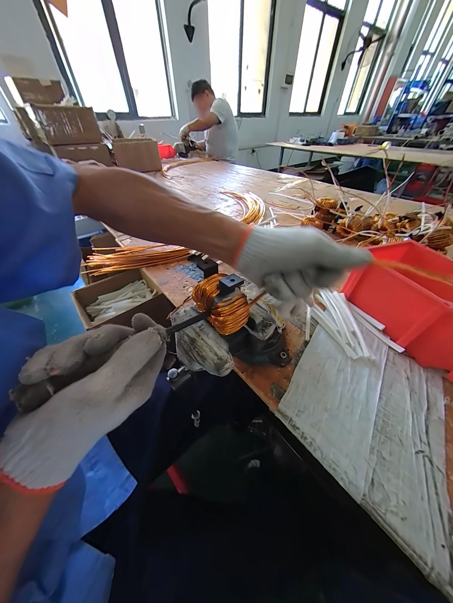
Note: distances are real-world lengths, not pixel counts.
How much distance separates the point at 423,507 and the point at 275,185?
139.6cm

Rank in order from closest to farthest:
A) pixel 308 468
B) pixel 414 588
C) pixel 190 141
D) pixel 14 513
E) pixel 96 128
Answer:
pixel 14 513
pixel 414 588
pixel 308 468
pixel 96 128
pixel 190 141

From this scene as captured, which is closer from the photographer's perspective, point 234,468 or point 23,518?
point 23,518

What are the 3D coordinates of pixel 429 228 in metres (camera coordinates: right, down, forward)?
(0.549, -0.197, 0.521)

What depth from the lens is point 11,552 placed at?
0.447 feet

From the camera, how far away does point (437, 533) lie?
0.202 meters

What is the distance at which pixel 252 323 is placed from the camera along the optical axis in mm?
251

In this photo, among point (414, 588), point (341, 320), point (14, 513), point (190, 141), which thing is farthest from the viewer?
point (190, 141)

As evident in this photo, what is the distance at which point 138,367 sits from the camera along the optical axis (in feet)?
0.589

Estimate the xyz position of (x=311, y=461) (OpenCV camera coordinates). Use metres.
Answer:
(0.314, 0.591, 0.707)

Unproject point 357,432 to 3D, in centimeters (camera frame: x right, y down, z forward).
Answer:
(18.1, 18.1, 26.6)

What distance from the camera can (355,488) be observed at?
22.7 centimetres

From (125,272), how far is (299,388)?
100.1 cm

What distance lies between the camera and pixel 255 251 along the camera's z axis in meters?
0.225

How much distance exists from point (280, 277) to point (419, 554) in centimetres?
31.5

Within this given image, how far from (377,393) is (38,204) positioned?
0.505 meters

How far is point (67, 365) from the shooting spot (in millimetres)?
164

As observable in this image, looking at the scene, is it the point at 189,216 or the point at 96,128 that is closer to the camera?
the point at 189,216

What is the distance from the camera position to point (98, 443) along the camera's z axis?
354 millimetres

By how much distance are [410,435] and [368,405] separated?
0.053 metres

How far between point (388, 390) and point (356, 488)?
15.4 centimetres

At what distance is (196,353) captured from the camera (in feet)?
0.749
